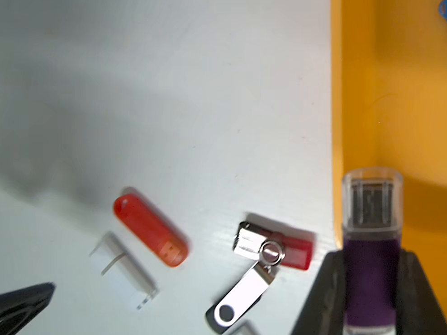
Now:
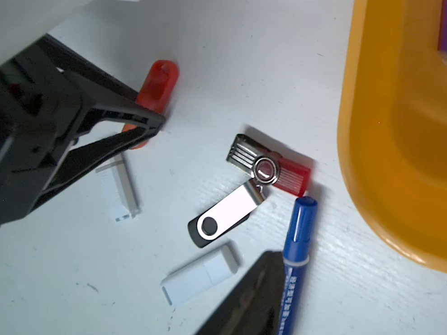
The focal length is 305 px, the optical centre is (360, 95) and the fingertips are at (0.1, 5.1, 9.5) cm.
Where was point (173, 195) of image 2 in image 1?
[186, 288]
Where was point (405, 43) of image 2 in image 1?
[379, 116]
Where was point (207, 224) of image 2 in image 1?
[224, 312]
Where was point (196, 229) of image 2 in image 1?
[213, 318]
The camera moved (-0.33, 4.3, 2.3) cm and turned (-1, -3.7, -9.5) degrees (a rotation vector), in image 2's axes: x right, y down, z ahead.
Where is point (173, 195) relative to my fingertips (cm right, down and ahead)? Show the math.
In image 1: (186, 288)
Lens distortion: small, but non-square pixels can throw off triangulation
Depth ≈ 21.9 cm
Right of the camera ≈ -13.5 cm
Down from the camera ≈ 6.7 cm
Offset = (right, down, depth) - fingertips = (-13.5, 6.7, 21.9) - (0.1, 5.1, 9.5) = (-13.6, 1.6, 12.4) cm
Between the fingers? no
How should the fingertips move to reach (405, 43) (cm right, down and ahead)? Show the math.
In image 1: (379, 116)
Lens distortion: small
Without the rotation = (379, 116) rotated by (1, 3.7, 9.5) degrees = (395, 115)
Parallax in y = 115 - 43 = 72 px
Pixels from centre = 115 - 95 = 20 px
Depth = (focal length · move down - pixels from centre · move ahead) / parallax = (305 · 4.3 - 20 · 2.3) / 72 = (1311.5 - 46) / 72 = 1265.5 / 72 = 17.6 cm
Right of the camera ≈ 2.6 cm
Down from the camera ≈ -2.8 cm
Offset = (right, down, depth) - fingertips = (2.6, -2.8, 17.6) - (0.1, 5.1, 9.5) = (2.5, -7.9, 8.1) cm
Between the fingers? no
